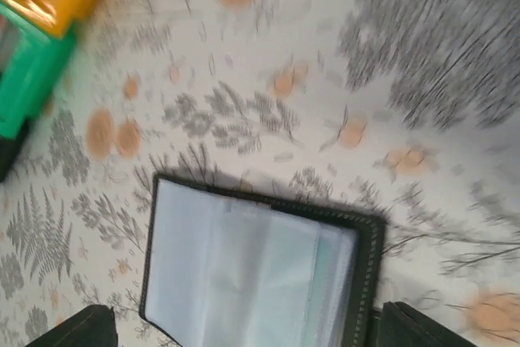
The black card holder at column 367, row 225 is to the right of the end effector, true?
Yes.
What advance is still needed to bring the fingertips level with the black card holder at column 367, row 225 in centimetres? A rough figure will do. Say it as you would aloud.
Seven centimetres.
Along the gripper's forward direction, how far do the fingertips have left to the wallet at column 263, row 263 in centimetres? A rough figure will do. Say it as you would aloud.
Eight centimetres.
